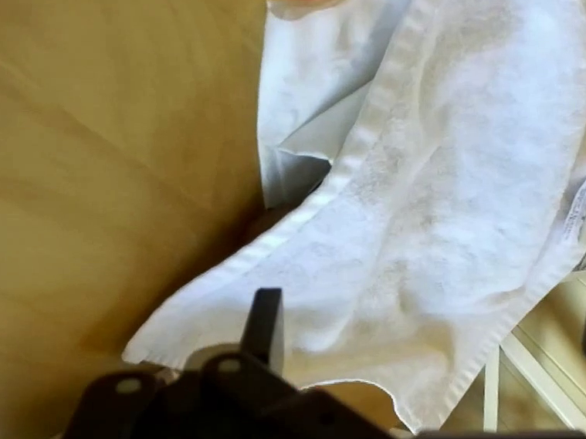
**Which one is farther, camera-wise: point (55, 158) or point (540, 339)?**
point (540, 339)

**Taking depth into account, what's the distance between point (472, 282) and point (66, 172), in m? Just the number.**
0.263

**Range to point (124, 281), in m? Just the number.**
0.300

